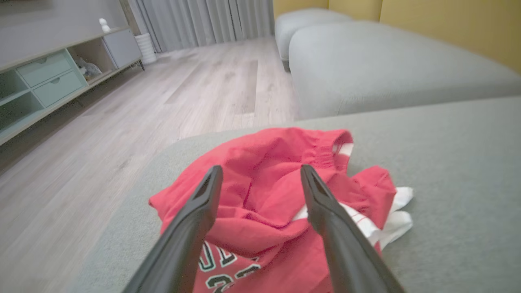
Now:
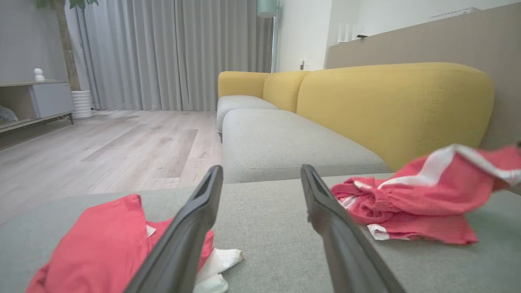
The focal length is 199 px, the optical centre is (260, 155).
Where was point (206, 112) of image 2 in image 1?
[261, 38]
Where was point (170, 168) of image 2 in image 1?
[242, 104]
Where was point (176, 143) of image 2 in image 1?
[240, 77]
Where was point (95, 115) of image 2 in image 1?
[159, 59]
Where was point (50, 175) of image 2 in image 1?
[144, 119]
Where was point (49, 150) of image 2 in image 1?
[135, 97]
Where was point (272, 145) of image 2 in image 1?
[373, 67]
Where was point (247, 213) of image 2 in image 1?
[389, 148]
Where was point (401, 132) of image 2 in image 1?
out of view
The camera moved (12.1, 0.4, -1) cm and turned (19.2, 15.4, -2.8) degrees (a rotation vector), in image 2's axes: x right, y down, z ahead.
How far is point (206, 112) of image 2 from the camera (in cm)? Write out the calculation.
In image 1: (261, 38)
Lens distortion: small
Corrected for the turn = (261, 38) rotated by (-19.2, -15.4, 2.8) degrees = (213, 113)
Parallax in x = 213 - 206 = 7 px, too small to triangulate
Depth ≈ 332.4 cm
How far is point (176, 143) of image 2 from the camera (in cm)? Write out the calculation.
In image 1: (240, 77)
Lens distortion: small
Corrected for the turn = (240, 77) rotated by (-19.2, -15.4, 2.8) degrees = (189, 143)
Parallax in x = 189 - 176 = 13 px
Pixels from centre = 189 - 260 = -71 px
Depth = (focal length × move right - pixels from centre × move ahead) / parallax = (199 × 12.1 - (-71) × (-1)) / 13 = (2407.9 - 71) / 13 = 2336.9 / 13 = 179.8 cm
